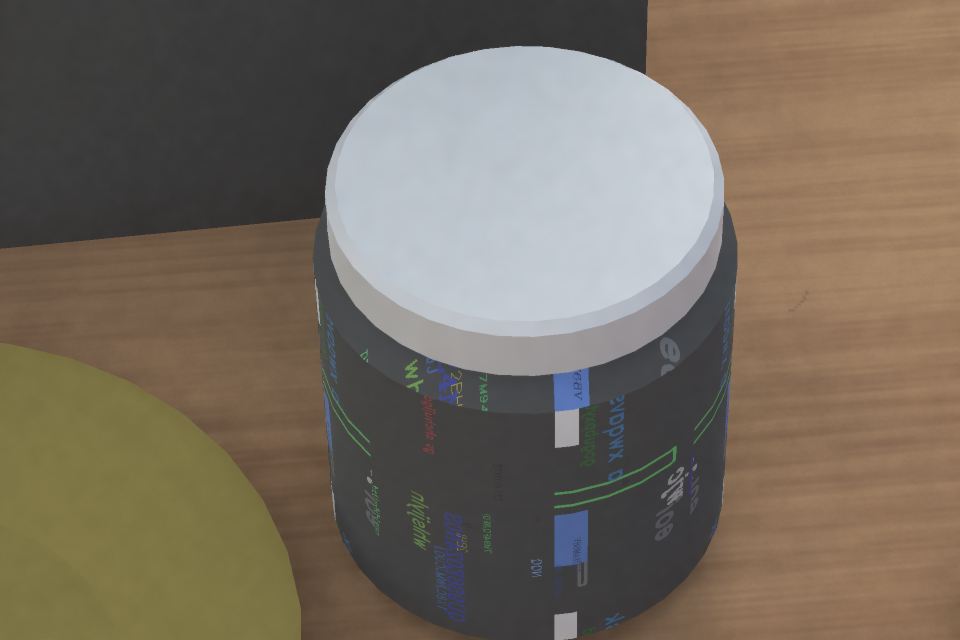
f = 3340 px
**For this image, determine the depth of the jar near (526, 341). Answer in a sentence.**
Along the camera's viewing axis, the jar near (526, 341) is 23.9 inches out.

**Give me the depth of pixel (22, 501). Answer in a sentence.**
Pixel (22, 501) sits 27.4 inches from the camera.

**Which is nearest the camera out of pixel (706, 327) and pixel (956, 251)? Answer in a sentence.**
Weighing pixel (706, 327) against pixel (956, 251) for camera distance, the nearer is pixel (706, 327).

**What depth would a depth sensor at the camera report for pixel (588, 615)? Answer in a sentence.**
In this image, the depth of pixel (588, 615) is roughly 26.3 inches.

**Would pixel (751, 105) be more than 71 inches from the camera in this shot?**
Nope

**Give me the range from the camera to pixel (738, 340). Answer in a sentence.**
The photo places pixel (738, 340) at a depth of 28.8 inches.

**How far from the camera would you say pixel (20, 357) is? Answer in a sentence.**
The range from the camera to pixel (20, 357) is 27.9 inches.

